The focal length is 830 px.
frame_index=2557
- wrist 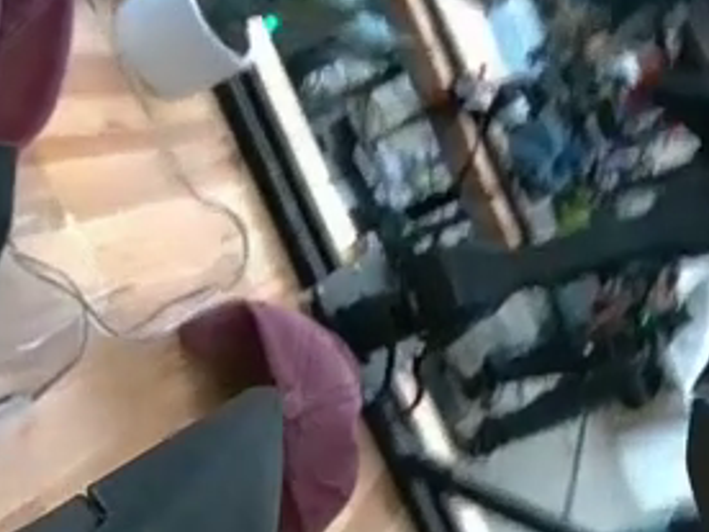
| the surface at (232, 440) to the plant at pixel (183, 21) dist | 63.5 centimeters |
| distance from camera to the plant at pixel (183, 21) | 67.6 centimeters |
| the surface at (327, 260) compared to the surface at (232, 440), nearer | the surface at (232, 440) |
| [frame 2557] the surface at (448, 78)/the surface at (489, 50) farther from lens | the surface at (489, 50) |
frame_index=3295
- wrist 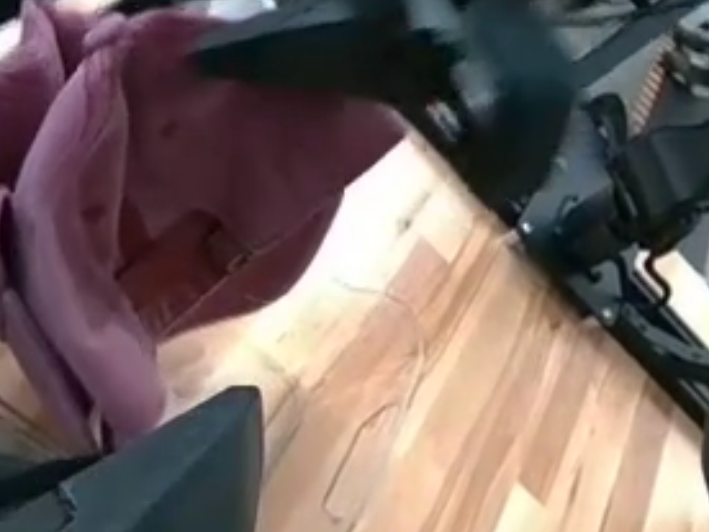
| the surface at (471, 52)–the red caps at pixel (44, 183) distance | 14.4 centimeters |
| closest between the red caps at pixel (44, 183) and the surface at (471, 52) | the surface at (471, 52) |
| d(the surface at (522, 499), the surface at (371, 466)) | 13.7 centimeters |
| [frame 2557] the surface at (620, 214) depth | 75.3 centimeters |
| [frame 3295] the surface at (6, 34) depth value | 50.9 centimeters |
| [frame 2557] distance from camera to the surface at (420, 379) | 85.4 centimeters |
